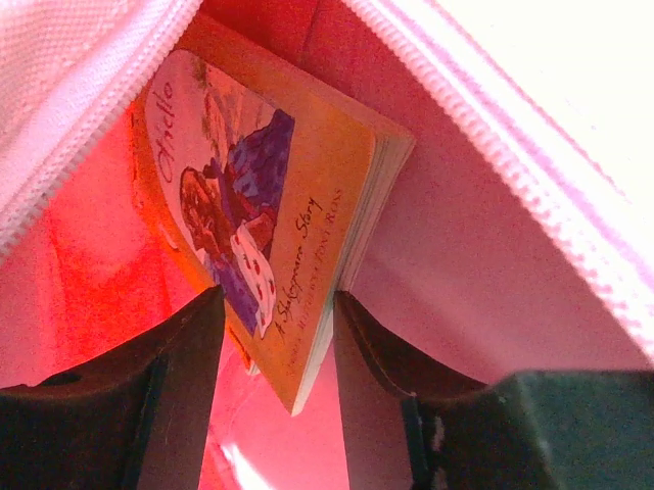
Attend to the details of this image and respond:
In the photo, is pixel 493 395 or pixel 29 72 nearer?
pixel 493 395

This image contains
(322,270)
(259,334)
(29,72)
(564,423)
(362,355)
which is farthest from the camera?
(259,334)

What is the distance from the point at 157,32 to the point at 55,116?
0.025 meters

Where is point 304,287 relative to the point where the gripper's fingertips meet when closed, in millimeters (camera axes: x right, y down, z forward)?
(9, -4, 3)

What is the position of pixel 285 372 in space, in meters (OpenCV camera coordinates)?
(-0.017, 0.051, 0.178)

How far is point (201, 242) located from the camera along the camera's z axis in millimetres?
215

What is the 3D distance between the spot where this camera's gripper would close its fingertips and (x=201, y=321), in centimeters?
3.9

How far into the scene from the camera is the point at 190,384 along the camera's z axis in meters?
0.100

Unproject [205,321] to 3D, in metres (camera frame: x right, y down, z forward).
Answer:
(-0.033, 0.021, 0.117)

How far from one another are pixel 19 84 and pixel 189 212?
0.493 feet

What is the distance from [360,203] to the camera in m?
0.122

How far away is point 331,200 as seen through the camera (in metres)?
0.130

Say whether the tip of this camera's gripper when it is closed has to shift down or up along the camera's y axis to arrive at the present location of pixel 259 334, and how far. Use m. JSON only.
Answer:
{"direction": "down", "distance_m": 0.020}

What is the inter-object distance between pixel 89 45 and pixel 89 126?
1.4 cm

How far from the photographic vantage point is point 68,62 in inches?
2.90

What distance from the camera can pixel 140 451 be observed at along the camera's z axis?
2.70 inches

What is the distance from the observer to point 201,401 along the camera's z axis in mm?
112

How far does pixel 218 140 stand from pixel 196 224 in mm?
56

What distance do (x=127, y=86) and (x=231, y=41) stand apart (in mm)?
83

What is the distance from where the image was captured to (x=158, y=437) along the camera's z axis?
78mm

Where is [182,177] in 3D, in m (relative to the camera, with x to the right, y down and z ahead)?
(-0.071, -0.033, 0.211)

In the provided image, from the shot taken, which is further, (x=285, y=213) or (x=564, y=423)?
(x=285, y=213)

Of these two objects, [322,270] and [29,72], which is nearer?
[29,72]

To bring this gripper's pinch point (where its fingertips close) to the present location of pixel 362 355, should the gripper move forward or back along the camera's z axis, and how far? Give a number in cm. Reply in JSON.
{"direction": "back", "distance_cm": 5.7}

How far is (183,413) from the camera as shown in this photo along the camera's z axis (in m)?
0.095

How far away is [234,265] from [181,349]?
3.93 inches

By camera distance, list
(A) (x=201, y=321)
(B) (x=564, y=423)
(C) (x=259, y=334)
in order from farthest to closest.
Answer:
(C) (x=259, y=334)
(A) (x=201, y=321)
(B) (x=564, y=423)
